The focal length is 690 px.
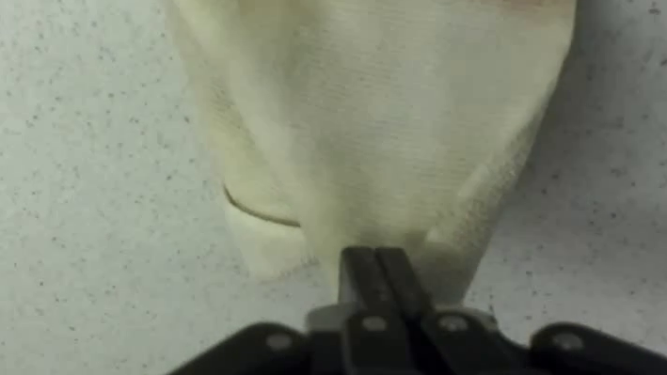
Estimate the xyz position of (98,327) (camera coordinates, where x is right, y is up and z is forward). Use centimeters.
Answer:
(-11.6, -6.9, 32.7)

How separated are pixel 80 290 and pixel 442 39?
210mm

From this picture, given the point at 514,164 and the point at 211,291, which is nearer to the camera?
the point at 514,164

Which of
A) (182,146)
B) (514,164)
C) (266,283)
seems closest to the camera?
(514,164)

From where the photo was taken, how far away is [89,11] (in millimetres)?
246

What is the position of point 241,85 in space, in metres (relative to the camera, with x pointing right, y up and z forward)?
(-0.027, 0.030, 0.203)

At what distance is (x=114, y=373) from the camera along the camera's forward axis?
0.342m

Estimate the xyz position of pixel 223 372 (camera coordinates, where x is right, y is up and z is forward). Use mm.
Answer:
(-18, -30, 109)

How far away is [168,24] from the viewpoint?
0.237 metres

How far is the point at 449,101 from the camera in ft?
0.658

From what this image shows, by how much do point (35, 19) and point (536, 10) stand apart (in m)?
0.175

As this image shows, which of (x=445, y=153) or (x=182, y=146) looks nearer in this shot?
(x=445, y=153)

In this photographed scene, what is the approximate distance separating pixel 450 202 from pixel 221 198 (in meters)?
0.113

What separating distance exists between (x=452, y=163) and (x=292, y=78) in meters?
0.052

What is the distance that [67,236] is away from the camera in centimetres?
30.1

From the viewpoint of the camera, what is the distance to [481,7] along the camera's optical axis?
0.205 meters

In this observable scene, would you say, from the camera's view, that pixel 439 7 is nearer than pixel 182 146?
Yes

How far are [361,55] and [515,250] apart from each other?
113mm

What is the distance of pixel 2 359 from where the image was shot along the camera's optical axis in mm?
349

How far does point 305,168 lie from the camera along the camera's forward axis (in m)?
0.203

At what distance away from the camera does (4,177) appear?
28.8cm

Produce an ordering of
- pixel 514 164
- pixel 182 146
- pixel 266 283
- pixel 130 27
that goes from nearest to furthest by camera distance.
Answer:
pixel 514 164
pixel 130 27
pixel 182 146
pixel 266 283

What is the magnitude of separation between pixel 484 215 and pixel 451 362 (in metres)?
0.084
